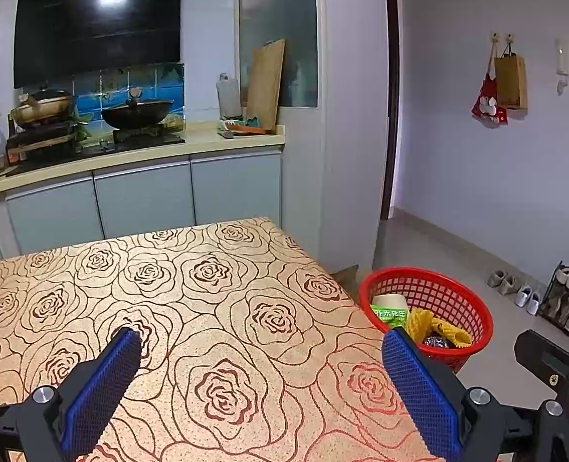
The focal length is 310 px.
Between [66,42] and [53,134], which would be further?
[66,42]

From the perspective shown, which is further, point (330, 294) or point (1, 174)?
point (1, 174)

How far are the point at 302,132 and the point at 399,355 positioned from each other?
3.555 ft

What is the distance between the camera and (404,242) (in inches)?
84.32

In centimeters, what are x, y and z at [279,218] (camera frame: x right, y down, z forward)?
(-1.9, -5.6, 135.3)

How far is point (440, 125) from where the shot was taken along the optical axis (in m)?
1.971

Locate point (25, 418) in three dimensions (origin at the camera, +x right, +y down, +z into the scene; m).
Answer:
(-0.062, 0.045, 0.044)

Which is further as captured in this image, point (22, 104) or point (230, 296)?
point (22, 104)

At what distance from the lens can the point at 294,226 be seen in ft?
4.202

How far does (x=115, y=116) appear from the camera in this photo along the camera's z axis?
1031 mm

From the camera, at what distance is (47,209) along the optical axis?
85.3 cm

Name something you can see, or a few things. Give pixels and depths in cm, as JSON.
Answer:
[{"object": "basket", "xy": [434, 290], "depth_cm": 47.1}, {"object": "table", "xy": [209, 324], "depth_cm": 34.4}]

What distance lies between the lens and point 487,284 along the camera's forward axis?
5.305 feet

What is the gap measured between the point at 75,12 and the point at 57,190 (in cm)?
90.9

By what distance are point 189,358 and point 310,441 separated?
6.00 inches

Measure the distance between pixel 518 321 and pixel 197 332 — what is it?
1.724 meters

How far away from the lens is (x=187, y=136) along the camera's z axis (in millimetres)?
1244

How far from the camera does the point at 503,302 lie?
4.723 feet
